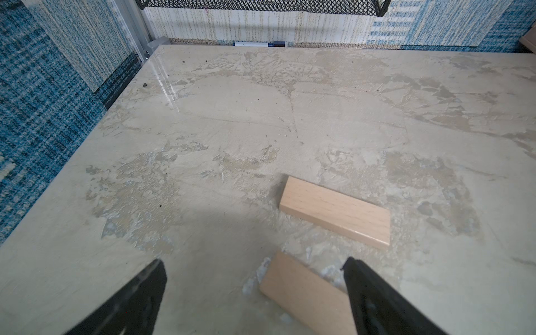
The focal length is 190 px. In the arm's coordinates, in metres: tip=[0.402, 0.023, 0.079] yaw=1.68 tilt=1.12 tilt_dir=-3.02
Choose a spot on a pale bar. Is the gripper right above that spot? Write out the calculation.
Pale bar: pixel (304, 292)
Where the gripper would land: (263, 284)
Gap right in the image ≈ 0.029 m
Gap up in the image ≈ -0.005 m
Image right, in the arm's axes = (cos(yaw), sin(yaw)) = (cos(1.68), sin(1.68)) = (-0.109, 0.994)
Image up, in the arm's axes = (-sin(yaw), cos(yaw)) = (-0.994, -0.109)
Move = gap right * image right + gap up * image up = 0.029 * (-0.109, 0.994) + (-0.005) * (-0.994, -0.109) = (0.002, 0.029) m
Target = tip + move = (0.402, 0.023) + (0.002, 0.029) = (0.404, 0.052) m
Distance to move = sqrt(0.002^2 + 0.029^2) = 0.029 m
Lined up (within 0.02 m)? 0.029 >= 0.02, so no
